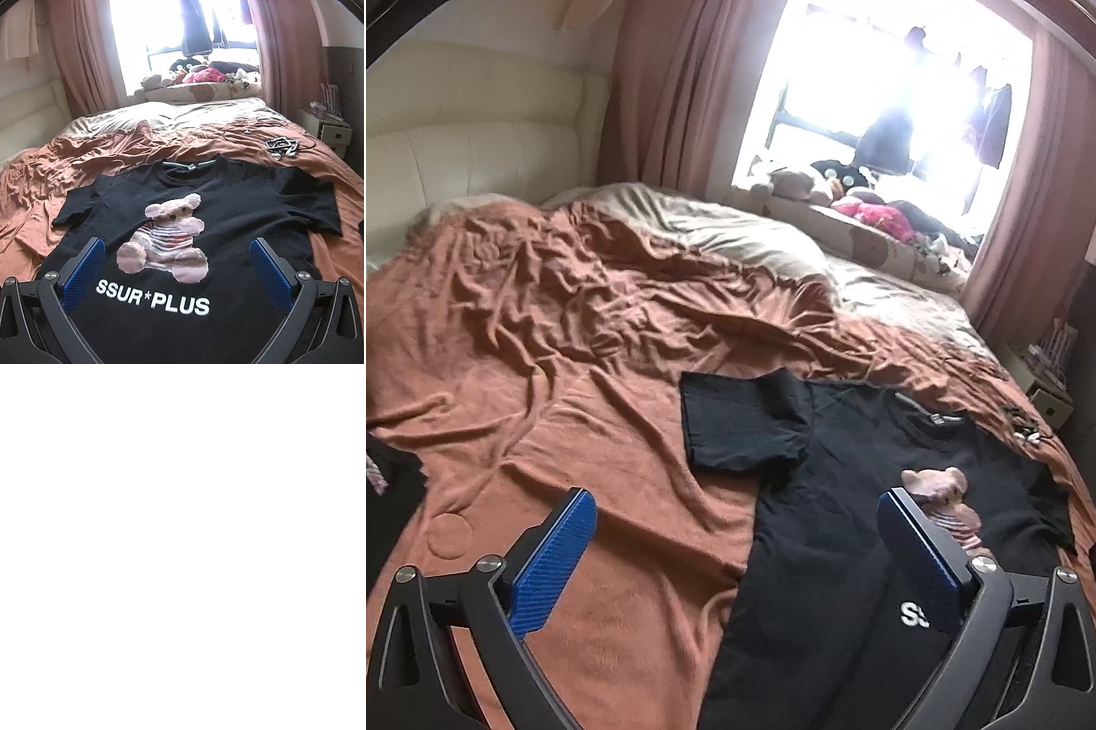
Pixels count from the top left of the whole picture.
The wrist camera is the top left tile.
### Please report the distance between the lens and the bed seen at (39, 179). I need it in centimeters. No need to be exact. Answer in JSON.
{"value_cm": 57}

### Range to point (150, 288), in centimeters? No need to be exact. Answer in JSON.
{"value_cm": 22}

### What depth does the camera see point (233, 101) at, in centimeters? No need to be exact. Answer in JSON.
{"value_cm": 121}

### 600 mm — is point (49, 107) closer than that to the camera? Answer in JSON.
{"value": false}

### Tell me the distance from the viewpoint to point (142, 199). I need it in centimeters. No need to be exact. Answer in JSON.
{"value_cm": 41}

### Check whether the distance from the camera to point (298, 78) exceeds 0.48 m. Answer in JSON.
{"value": true}

